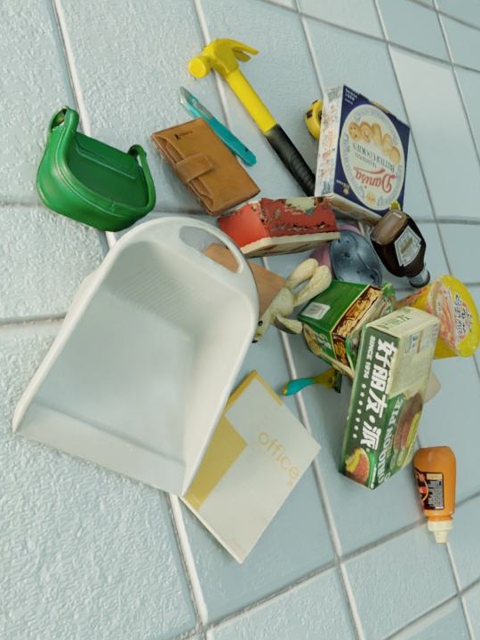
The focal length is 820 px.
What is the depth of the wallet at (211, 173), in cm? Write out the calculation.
Edges: (173, 126), (237, 205)
Actual size ≈ 13.6 cm
Apparent size = √((237 − 173)² + (205 − 126)²) = 102 px
Distance = focal length × actual size ÷ apparent size = 820 × 13.6 ÷ 102 = 109.3 cm
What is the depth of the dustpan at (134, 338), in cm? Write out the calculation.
Edges: (200, 220), (95, 463)
Actual size ≈ 29.0 cm
Apparent size = √((200 − 95)² + (463 − 220)²) = 265 px
Distance = focal length × actual size ÷ apparent size = 820 × 29.0 ÷ 265 = 89.7 cm
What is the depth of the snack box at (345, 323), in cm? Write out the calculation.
Edges: (387, 283), (335, 368)
Actual size ≈ 14.0 cm
Apparent size = √((387 − 335)² + (368 − 283)²) = 100 px
Distance = focal length × actual size ÷ apparent size = 820 × 14.0 ÷ 100 = 114.8 cm
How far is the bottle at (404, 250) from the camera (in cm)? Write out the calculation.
Edges: (382, 215), (424, 286)
Actual size ≈ 13.6 cm
Apparent size = √((424 − 382)² + (286 − 215)²) = 82 px
Distance = focal length × actual size ÷ apparent size = 820 × 13.6 ÷ 82 = 136.0 cm
